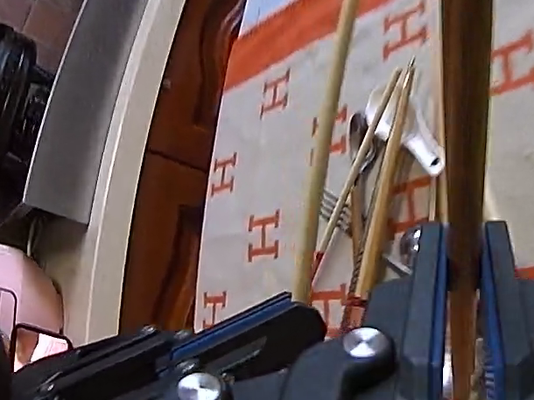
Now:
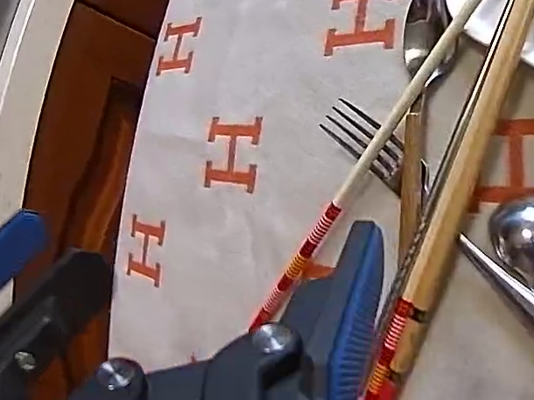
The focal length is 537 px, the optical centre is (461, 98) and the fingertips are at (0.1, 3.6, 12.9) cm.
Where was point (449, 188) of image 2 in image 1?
[372, 228]
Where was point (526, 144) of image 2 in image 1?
[415, 194]
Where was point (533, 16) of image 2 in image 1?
[405, 118]
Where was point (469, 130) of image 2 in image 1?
[378, 193]
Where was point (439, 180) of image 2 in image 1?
[368, 224]
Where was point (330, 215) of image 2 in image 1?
[318, 259]
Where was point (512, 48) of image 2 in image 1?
[394, 140]
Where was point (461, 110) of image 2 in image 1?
[375, 182]
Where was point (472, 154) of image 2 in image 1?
[381, 206]
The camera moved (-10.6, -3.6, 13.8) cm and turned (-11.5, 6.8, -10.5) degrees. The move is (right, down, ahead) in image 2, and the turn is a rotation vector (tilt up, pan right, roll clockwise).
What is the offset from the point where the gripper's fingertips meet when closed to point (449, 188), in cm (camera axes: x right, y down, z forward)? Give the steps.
Same point in image 1: (372, 228)
Lens distortion: small
With the camera's turn undone = (372, 228) rotated by (11.5, -6.8, 10.5) degrees = (295, 96)
Parallax in x = 295 - 449 = -154 px
Pixels from centre = 295 - 461 = -166 px
Depth = (focal length * move right - pixels from centre * move ahead) / parallax = (537 * (-10.6) - (-166) * 13.8) / (-154) = (-5692.2 - (-2290.8)) / (-154) = -3401.4 / (-154) = 22.1 cm
Right of the camera = (x - centre x) * depth / focal length = (449 - 461) * 22.1 / 537 = -0.5 cm
Down from the camera = (y - centre y) * depth / focal length = (188 - 98) * 22.1 / 537 = 3.7 cm
From the fingertips = (right, down, depth) - fingertips = (-0.5, 3.7, 22.1) - (0.1, 3.6, 12.9) = (-0.6, 0.1, 9.2) cm
Between the fingers? no
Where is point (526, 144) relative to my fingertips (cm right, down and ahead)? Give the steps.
Same point in image 1: (415, 194)
Lens distortion: small
With the camera's turn undone = (415, 194) rotated by (11.5, -6.8, 10.5) degrees = (344, 71)
Parallax in x = 344 - 526 = -182 px
Pixels from centre = 344 - 461 = -117 px
Depth = (focal length * move right - pixels from centre * move ahead) / parallax = (537 * (-10.6) - (-117) * 13.8) / (-182) = (-5692.2 - (-1614.6)) / (-182) = -4077.6 / (-182) = 22.4 cm
Right of the camera = (x - centre x) * depth / focal length = (526 - 461) * 22.4 / 537 = 2.7 cm
Down from the camera = (y - centre y) * depth / focal length = (144 - 98) * 22.4 / 537 = 1.9 cm
From the fingertips = (right, down, depth) - fingertips = (2.7, 1.9, 22.4) - (0.1, 3.6, 12.9) = (2.6, -1.7, 9.5) cm
Between the fingers? no
